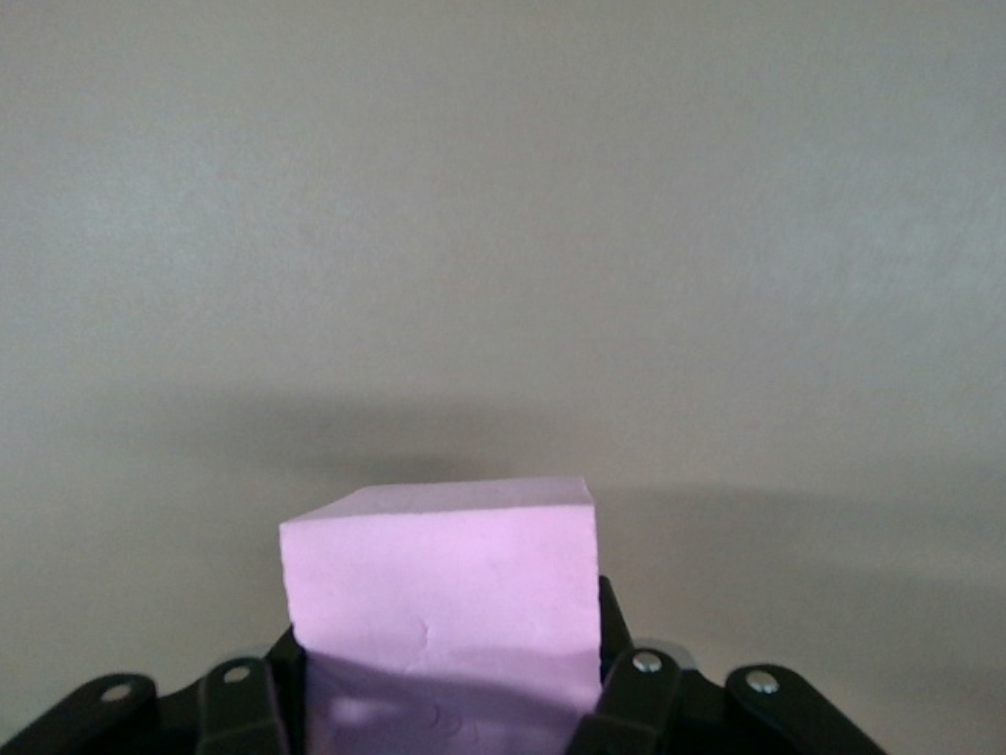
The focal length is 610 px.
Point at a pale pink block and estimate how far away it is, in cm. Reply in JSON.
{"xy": [445, 614], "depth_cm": 11.0}
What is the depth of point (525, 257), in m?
0.272
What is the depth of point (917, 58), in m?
0.238
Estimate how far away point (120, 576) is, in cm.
32.5
